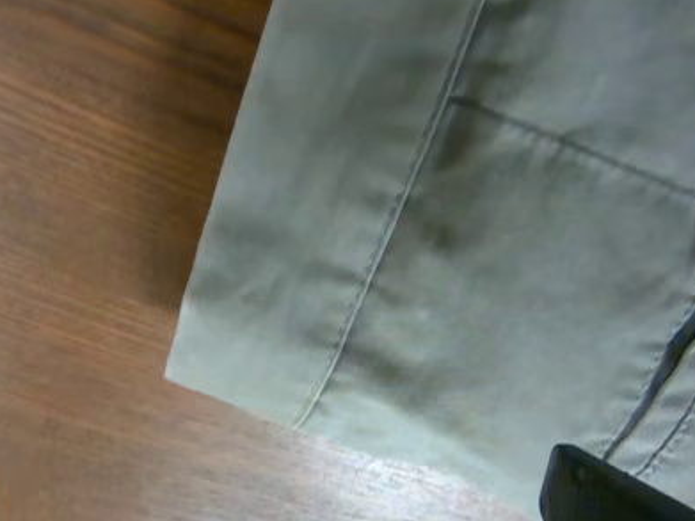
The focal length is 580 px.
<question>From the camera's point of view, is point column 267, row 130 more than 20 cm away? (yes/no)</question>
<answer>no</answer>
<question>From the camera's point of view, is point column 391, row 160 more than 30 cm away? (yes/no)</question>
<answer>no</answer>
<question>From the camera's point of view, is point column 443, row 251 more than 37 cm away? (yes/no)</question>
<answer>no</answer>
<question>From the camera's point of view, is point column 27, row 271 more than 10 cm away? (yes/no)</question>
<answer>yes</answer>
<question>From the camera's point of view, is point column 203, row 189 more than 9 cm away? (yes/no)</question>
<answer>yes</answer>
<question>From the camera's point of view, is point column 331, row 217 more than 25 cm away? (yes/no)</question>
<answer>no</answer>
